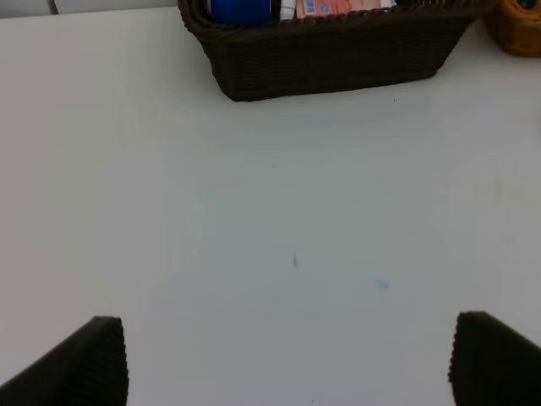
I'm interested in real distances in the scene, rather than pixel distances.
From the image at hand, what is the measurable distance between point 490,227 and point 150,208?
28.0cm

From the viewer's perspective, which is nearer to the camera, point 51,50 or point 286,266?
point 286,266

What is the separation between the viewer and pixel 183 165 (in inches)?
18.23

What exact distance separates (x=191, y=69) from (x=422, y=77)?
241 millimetres

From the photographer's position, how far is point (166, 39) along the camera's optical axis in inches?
22.88

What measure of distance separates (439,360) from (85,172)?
1.064 ft

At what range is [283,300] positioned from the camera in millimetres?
379

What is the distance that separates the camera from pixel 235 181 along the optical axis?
452 millimetres

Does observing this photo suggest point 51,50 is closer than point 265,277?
No

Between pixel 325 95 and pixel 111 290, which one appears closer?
pixel 111 290

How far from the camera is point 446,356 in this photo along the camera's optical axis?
35.2cm

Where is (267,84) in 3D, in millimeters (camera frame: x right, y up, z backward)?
(-2, 112, -497)

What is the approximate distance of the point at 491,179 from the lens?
0.45 metres

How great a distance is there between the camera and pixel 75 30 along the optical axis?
58.9cm

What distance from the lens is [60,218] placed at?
0.42m

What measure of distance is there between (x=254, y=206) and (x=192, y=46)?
234 millimetres

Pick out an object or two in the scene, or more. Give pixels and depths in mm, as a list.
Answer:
- dark basket [339, 56]: 475 mm
- tan basket [520, 25]: 519 mm

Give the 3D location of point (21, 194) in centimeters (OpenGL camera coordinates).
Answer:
(-21.0, 0.4, -43.9)
